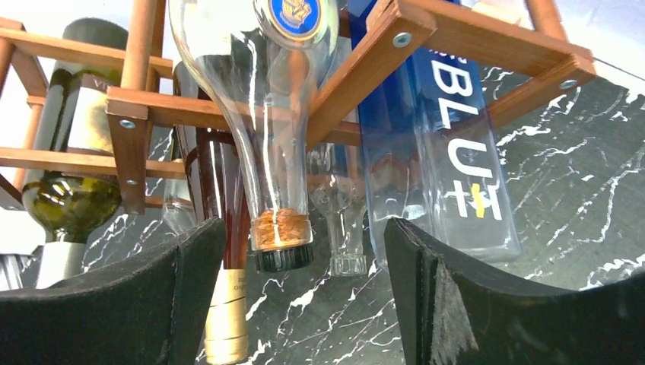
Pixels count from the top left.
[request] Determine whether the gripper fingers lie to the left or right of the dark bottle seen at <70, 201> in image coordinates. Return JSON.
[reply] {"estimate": "right"}
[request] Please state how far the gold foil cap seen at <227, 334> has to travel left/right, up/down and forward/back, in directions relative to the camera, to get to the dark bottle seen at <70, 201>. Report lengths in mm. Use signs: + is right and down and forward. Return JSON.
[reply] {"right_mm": -151, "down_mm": -88, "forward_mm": 58}
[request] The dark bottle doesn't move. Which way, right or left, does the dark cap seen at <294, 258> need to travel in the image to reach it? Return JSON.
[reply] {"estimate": "left"}
